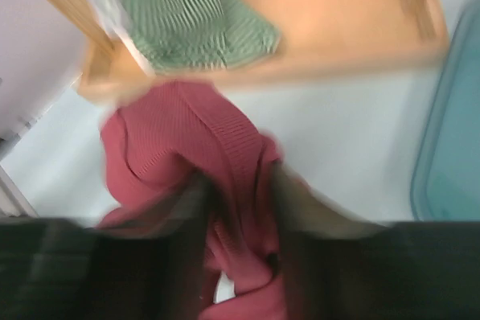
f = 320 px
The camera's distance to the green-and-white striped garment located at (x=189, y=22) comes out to 39.1 cm.
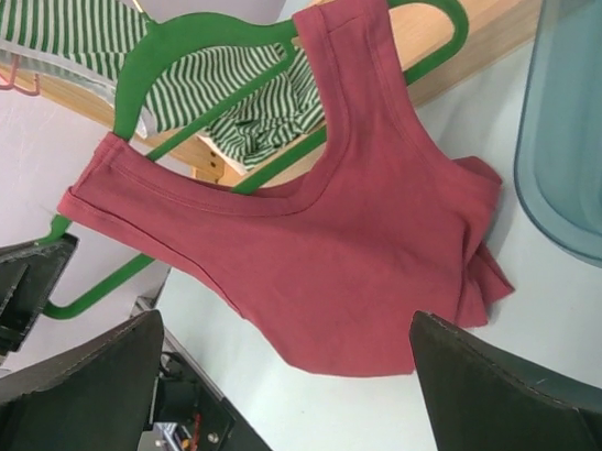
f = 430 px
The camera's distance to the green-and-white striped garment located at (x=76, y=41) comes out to 42.2 cm.
